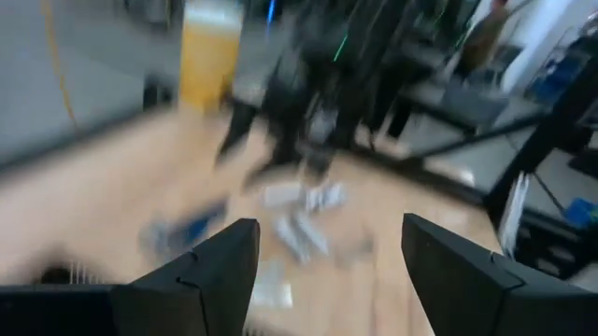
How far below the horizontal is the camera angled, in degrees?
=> About 33 deg.
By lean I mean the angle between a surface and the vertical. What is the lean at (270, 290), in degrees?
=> About 88 deg.
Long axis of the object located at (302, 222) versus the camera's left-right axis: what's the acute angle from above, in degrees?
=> About 56 deg.
